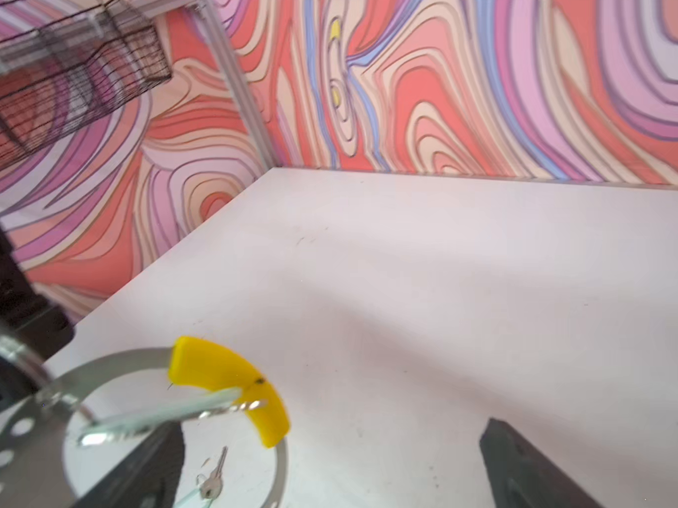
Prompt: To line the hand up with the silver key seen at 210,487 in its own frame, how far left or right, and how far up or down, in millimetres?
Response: 102 millimetres left, 222 millimetres down.

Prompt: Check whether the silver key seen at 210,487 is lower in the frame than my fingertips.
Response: Yes.

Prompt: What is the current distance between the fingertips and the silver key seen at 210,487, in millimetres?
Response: 270 millimetres.

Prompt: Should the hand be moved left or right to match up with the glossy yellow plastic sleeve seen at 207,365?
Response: Left.

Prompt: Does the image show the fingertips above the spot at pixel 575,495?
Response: Yes.

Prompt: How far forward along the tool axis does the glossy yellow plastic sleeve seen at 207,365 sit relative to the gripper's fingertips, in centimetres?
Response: 3.7 centimetres.

